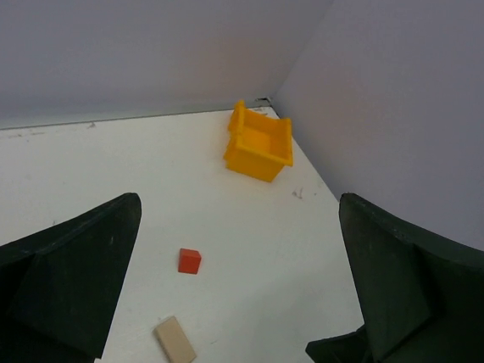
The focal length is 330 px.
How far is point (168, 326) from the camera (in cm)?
43.2
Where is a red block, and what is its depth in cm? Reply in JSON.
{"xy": [190, 257], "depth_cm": 50.7}
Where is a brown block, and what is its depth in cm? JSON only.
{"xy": [169, 332], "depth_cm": 42.7}
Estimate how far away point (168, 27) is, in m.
0.571
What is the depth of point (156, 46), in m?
0.589
